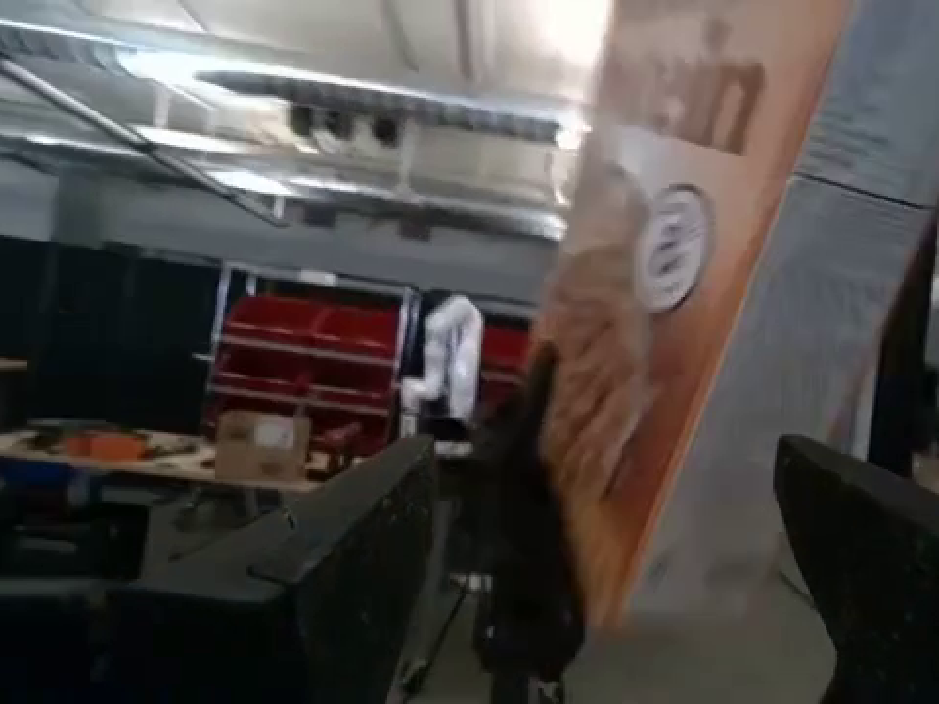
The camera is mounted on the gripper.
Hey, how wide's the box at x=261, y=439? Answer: 1.2 feet
